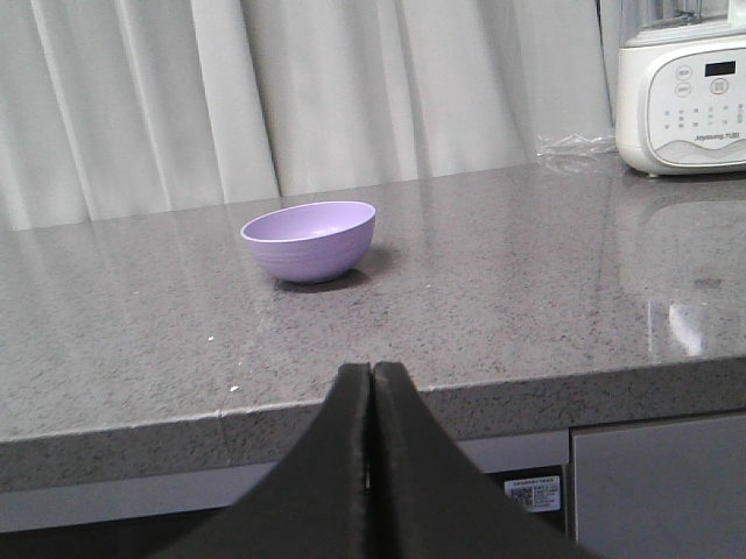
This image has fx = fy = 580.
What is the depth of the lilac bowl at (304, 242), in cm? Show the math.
True size ≈ 11.3 cm
Edges: (248, 242), (370, 242)
Apparent size = 370 - 248 = 122 px
Distance = focal length * true size / apparent size = 580 * 11.3 / 122 = 53.7 cm
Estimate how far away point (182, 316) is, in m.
0.532
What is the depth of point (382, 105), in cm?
94.7
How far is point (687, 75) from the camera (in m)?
0.670
